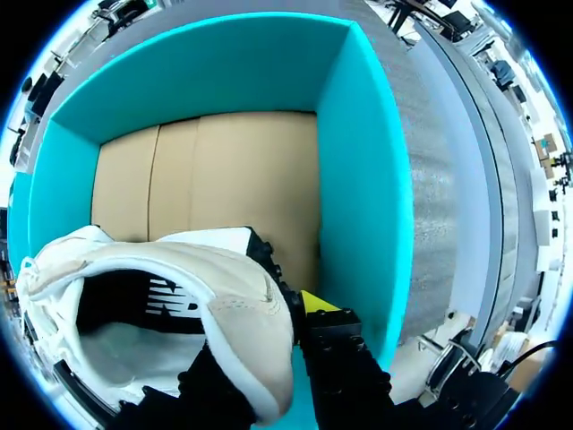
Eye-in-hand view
Q1. From where this photo was taken, how far away is the spot at 184,184, in m? Digits only.
A1. 0.194

Q2. what's the real distance the spot at 384,365 to the spot at 141,112
In m, please. Digits only.
A2. 0.325

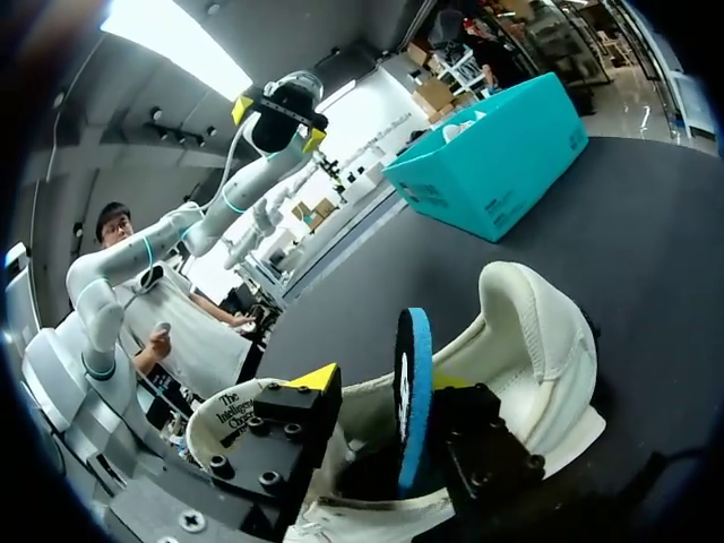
Q3. From where this photo was taken, how far away is the spot at 472,258, in m? Digits only.
A3. 0.299

Q4. what's the real distance the spot at 467,364 to the spot at 501,96
In m, please. Digits only.
A4. 0.520

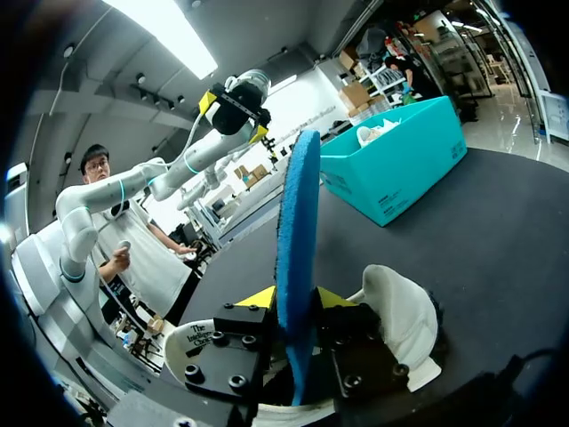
Q5. From where this photo was taken, how far away is the spot at 253,78, in m? Digits only.
A5. 0.331

Q6. what's the real distance the spot at 388,76 to the spot at 253,78
In m, please. Digits only.
A6. 3.519

